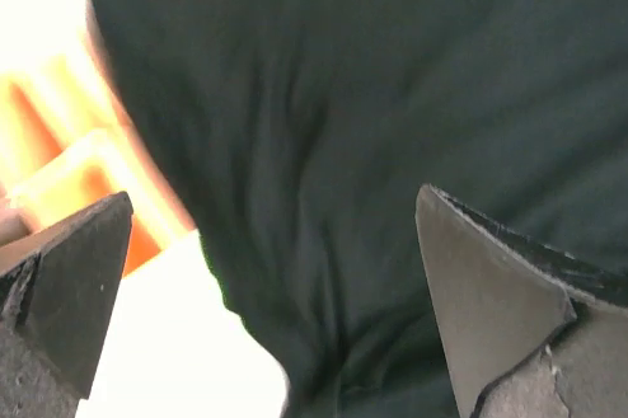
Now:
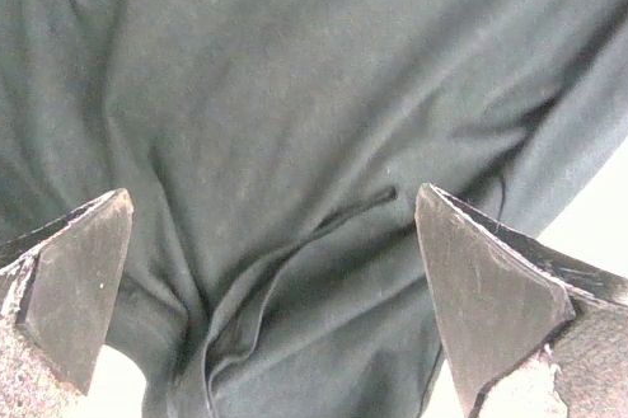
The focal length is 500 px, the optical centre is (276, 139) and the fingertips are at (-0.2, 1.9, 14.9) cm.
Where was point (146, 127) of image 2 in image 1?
[324, 208]
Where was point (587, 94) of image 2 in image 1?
out of view
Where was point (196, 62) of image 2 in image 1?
[366, 167]
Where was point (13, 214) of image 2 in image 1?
[223, 251]
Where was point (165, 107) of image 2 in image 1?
[339, 195]
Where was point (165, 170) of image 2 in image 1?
[331, 238]
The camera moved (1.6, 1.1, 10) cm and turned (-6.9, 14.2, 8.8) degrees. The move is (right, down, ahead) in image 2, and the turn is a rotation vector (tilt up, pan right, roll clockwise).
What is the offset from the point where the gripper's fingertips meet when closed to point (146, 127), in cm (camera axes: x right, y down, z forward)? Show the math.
Match in image 1: (324, 208)
Lens distortion: small
Corrected for the turn = (324, 208) rotated by (6.9, -14.2, -8.8) degrees = (205, 149)
Parallax in x = 205 − 146 = 59 px
Pixels from centre = 205 − 276 = -71 px
Depth = (focal length × move right − pixels from centre × move ahead) ÷ parallax = (500 × 1.6 − (-71) × 10) ÷ 59 = (800 − (-710)) ÷ 59 = 1510 ÷ 59 = 25.6 cm
Right of the camera = (x − centre x) × depth ÷ focal length = (146 − 276) × 25.6 ÷ 500 = -6.7 cm
Down from the camera = (y − centre y) × depth ÷ focal length = (127 − 139) × 25.6 ÷ 500 = -0.6 cm
From the fingertips = (right, down, depth) − fingertips = (-6.7, -0.6, 25.6) − (-0.2, 1.9, 14.9) = (-6.5, -2.5, 10.7) cm
Would the fingertips close on that exact spot? no
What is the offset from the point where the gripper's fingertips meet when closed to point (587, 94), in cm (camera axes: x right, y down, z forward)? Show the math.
Match in image 1: out of view, so can't triangulate
Estimated depth ≈ 29.0 cm
Right of the camera ≈ 18.3 cm
Down from the camera ≈ -2.6 cm
From the fingertips = (right, down, depth) − fingertips = (18.3, -2.6, 29.0) − (-0.2, 1.9, 14.9) = (18.5, -4.5, 14.1) cm
Would the fingertips close on that exact spot? no
